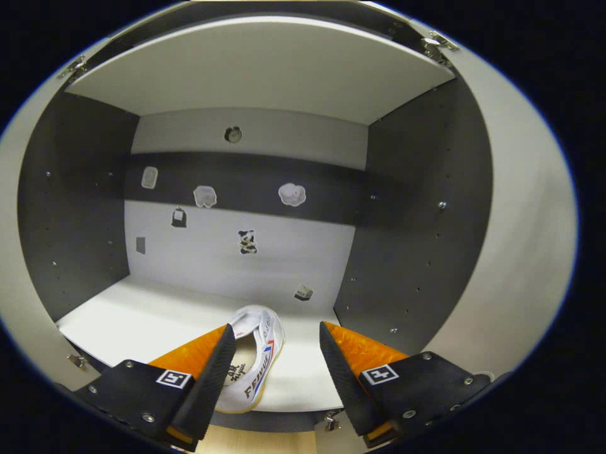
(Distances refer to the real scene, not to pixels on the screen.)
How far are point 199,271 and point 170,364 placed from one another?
0.355 metres

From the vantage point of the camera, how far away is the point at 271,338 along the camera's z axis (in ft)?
0.783

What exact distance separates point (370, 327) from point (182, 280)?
0.403m

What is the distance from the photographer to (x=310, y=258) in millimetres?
404

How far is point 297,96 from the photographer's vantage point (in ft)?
0.914

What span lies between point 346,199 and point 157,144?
0.423m

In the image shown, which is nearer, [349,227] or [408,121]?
[408,121]

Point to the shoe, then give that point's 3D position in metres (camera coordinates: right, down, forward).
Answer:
(254, 359), at (-0.050, 0.178, 0.184)

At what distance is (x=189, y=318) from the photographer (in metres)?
0.299

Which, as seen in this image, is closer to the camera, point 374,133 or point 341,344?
point 341,344

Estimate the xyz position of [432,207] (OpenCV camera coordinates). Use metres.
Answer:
(0.143, -0.025, 0.186)

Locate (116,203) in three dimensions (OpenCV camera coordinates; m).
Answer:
(-0.397, -0.064, 0.293)

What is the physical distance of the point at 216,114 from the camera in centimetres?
32.4

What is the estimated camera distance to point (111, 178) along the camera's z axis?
0.855 ft

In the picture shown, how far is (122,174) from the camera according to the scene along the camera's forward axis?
0.972 feet

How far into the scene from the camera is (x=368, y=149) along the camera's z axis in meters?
0.364

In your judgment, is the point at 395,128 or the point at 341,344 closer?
the point at 341,344

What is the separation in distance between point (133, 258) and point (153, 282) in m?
0.085
